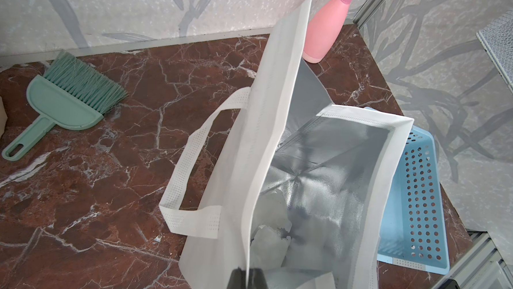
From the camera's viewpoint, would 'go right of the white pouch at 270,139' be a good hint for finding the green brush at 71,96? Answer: no
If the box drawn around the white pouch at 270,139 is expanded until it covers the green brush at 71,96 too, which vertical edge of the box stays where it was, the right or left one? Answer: right
